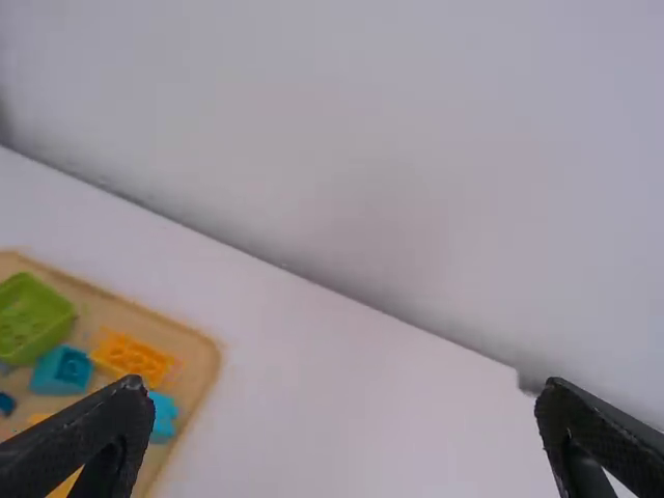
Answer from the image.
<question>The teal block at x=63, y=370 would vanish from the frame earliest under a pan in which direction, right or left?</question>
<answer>Right.</answer>
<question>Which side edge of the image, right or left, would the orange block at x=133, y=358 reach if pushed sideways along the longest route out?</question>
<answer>Right.</answer>
